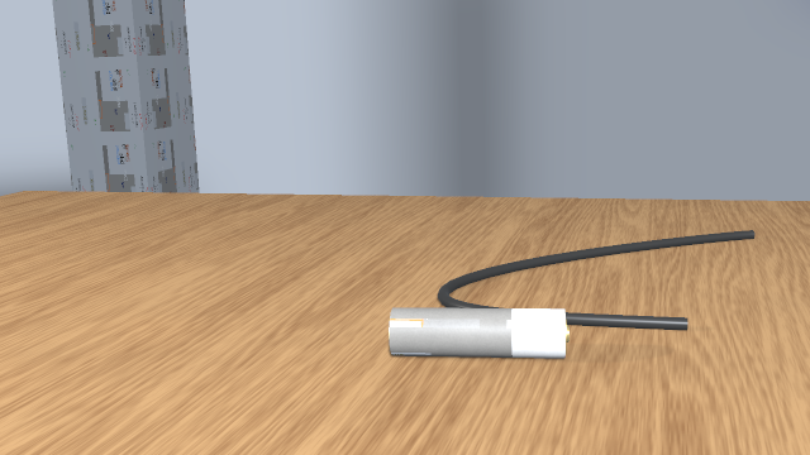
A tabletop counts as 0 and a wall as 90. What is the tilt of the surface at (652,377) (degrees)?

0

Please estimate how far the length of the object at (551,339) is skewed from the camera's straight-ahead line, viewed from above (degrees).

82

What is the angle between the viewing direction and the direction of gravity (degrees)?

79

